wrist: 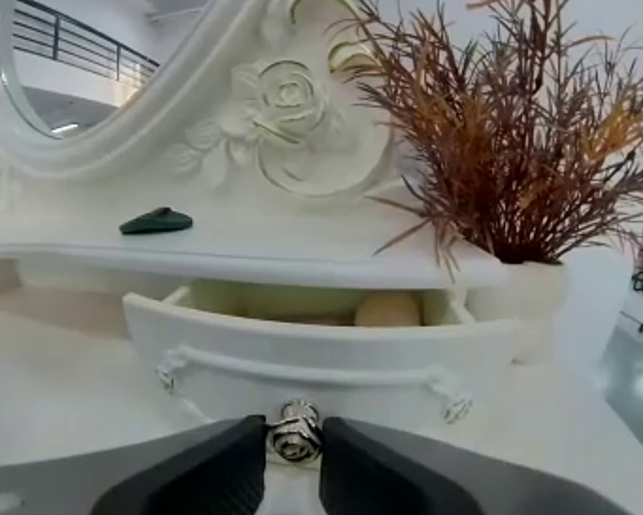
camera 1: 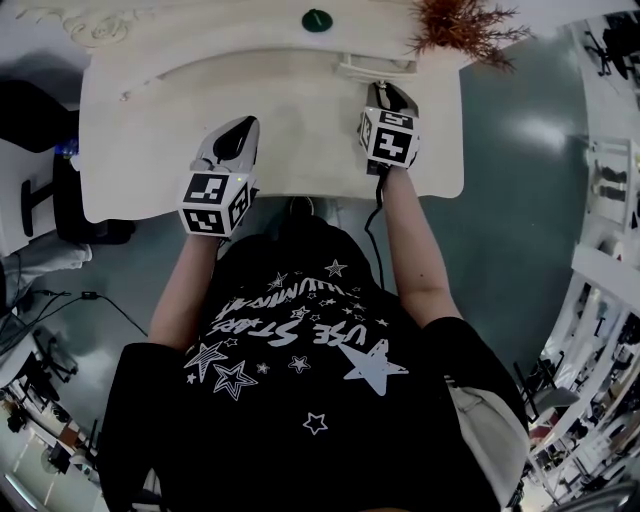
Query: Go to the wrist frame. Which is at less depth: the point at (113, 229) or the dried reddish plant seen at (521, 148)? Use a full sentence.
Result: Of the point at (113, 229) and the dried reddish plant seen at (521, 148), nearest the camera position is the dried reddish plant seen at (521, 148).
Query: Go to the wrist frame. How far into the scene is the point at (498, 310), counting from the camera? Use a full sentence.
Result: The point at (498, 310) lies at roughly 6.6 in from the camera.
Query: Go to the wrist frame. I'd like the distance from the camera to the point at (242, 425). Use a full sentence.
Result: The camera is separated from the point at (242, 425) by 3.5 in.
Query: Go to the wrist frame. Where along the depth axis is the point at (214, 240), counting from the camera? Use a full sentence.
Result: Relative to the camera, the point at (214, 240) sits at a depth of 6.4 in.
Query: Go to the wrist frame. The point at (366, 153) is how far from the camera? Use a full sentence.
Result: The distance from the camera to the point at (366, 153) comes out to 9.0 in.
